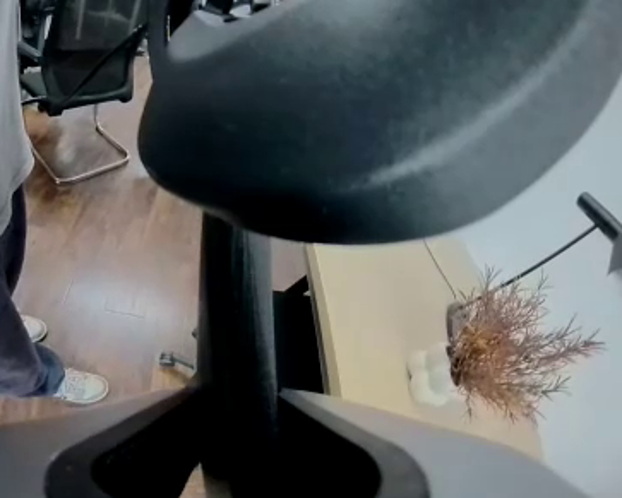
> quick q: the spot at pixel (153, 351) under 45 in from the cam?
Yes
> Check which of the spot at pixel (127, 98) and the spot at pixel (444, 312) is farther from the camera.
spot at pixel (127, 98)
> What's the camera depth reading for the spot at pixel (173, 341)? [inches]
34.4
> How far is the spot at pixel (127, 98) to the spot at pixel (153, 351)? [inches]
48.2
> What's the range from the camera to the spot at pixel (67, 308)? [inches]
26.1
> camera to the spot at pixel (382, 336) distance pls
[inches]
17.8
